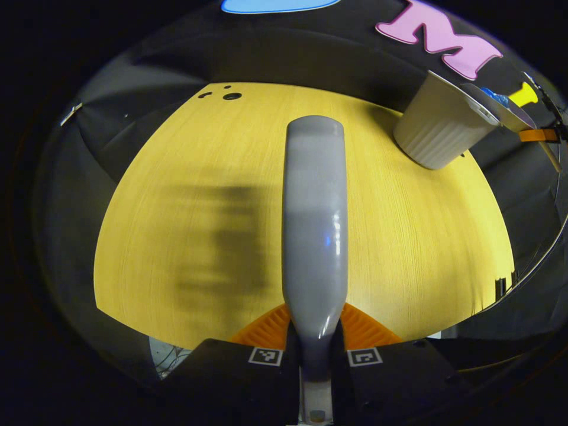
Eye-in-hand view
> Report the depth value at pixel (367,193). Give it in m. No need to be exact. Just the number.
0.29
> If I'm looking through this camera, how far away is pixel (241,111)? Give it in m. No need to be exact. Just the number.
0.37
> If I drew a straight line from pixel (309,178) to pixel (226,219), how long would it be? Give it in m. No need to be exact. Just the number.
0.18
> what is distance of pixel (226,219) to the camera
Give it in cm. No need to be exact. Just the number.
26
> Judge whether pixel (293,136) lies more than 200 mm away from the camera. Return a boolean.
false
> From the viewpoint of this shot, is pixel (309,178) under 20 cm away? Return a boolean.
true
